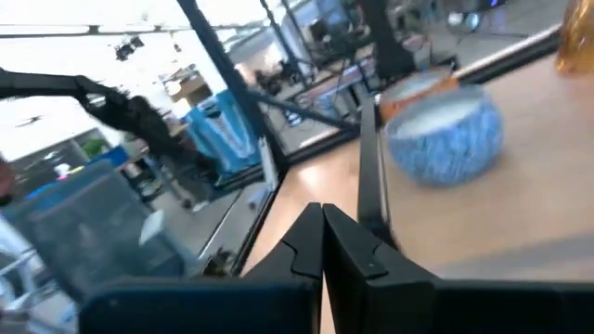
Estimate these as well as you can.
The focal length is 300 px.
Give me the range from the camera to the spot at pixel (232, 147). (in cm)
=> 255.7
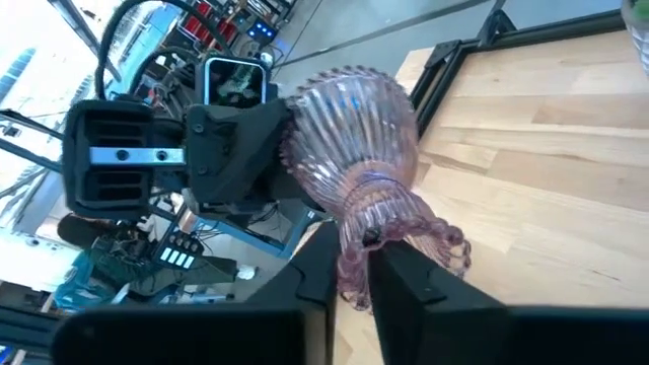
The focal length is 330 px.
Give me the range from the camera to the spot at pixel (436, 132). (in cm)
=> 60.2
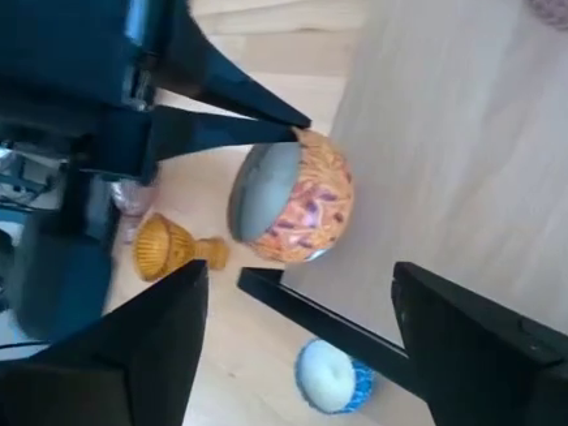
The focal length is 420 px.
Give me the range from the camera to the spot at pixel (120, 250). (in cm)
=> 61.7
